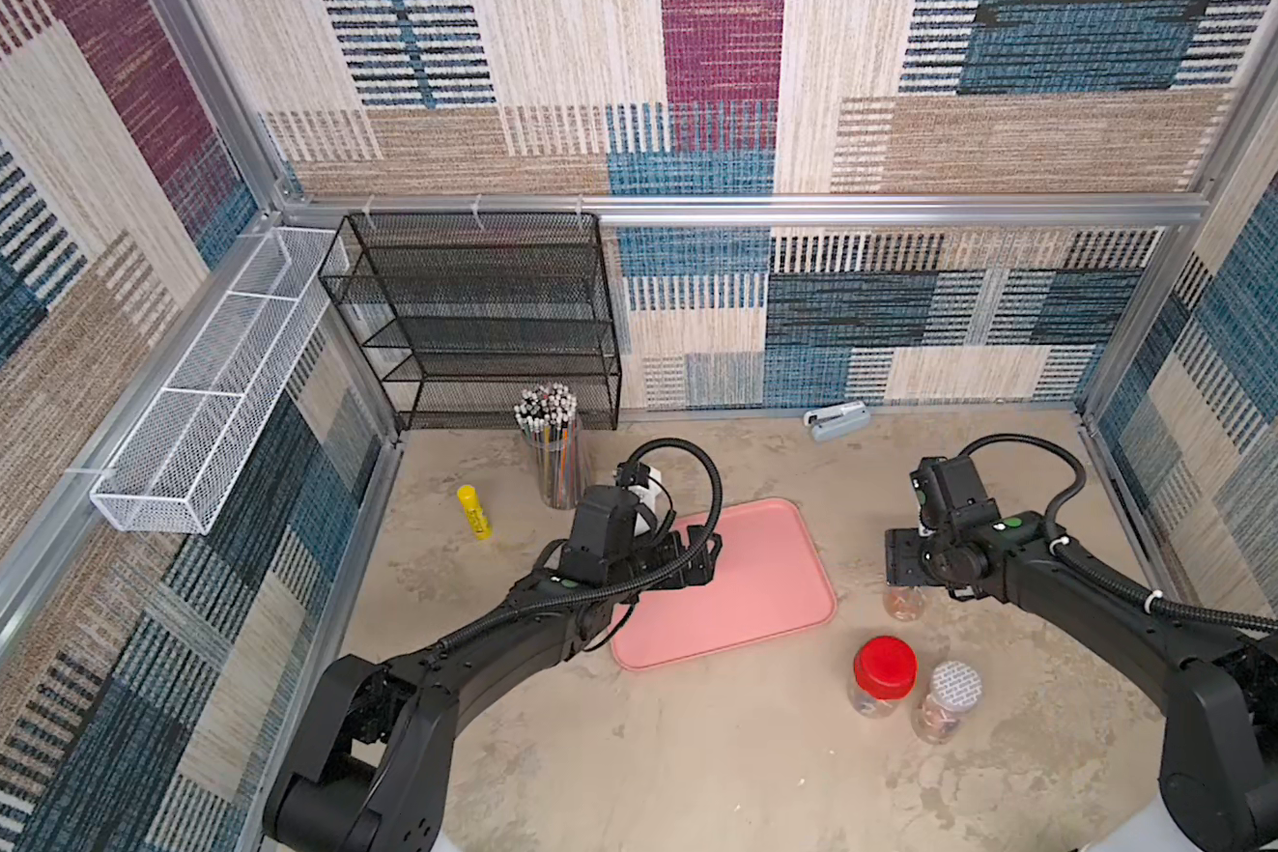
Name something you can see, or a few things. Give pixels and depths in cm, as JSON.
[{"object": "red lid candy jar", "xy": [882, 679], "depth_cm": 82.5}, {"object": "patterned lid candy jar", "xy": [956, 687], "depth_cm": 80.5}, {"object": "pink plastic tray", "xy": [771, 560], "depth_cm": 104.2}, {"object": "grey stapler", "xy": [838, 422], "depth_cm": 118.9}]
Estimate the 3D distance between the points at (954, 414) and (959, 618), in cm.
40.2
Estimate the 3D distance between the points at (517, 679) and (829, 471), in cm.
67.8
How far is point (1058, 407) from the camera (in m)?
1.252
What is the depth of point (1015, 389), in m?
1.248
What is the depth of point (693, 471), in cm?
116.2
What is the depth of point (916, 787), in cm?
85.3
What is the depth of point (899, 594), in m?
0.961
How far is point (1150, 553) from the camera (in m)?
1.109
